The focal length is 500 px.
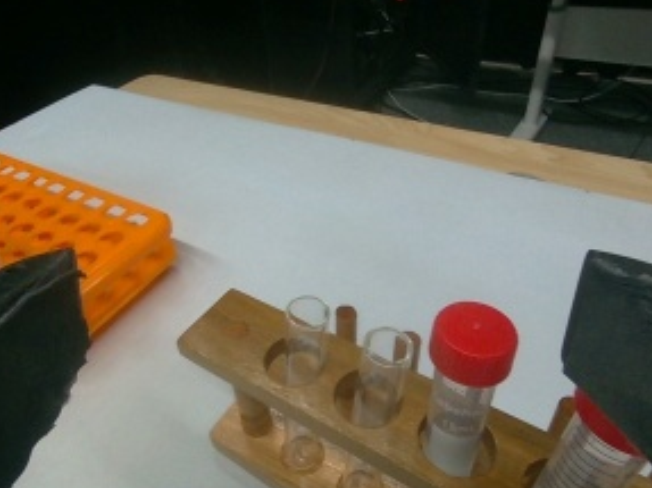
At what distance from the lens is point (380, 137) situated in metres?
0.52

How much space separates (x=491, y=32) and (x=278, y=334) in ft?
7.09

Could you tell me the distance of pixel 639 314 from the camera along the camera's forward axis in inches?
2.97

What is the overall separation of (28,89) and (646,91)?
201.4 centimetres

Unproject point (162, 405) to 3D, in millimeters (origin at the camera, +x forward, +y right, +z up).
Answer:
(264, -90, -89)

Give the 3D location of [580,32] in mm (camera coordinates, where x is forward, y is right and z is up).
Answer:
(1506, 730, 613)

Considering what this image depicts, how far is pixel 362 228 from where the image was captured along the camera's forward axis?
1.229ft

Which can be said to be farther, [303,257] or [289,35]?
[289,35]

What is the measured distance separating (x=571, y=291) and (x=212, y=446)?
0.23 metres

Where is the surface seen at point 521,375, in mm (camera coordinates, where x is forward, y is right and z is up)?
(273, 102, -69)

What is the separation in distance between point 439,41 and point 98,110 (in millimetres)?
1614

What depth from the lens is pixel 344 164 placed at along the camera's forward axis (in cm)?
44.6

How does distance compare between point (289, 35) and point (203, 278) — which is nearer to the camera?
point (203, 278)

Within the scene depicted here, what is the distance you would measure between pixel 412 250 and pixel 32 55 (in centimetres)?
125.2

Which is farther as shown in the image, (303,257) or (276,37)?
(276,37)

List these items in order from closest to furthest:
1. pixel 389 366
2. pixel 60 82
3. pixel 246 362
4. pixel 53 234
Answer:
pixel 389 366 < pixel 246 362 < pixel 53 234 < pixel 60 82

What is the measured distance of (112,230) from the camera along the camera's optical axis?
309mm

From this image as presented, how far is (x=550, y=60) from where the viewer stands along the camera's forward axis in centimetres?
155.3

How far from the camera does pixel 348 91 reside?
5.611 feet

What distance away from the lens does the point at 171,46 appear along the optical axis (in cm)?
163.7

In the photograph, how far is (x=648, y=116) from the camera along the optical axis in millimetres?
1730

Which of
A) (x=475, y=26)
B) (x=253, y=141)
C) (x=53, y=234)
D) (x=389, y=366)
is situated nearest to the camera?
(x=389, y=366)

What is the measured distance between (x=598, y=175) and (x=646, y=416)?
1.394 ft
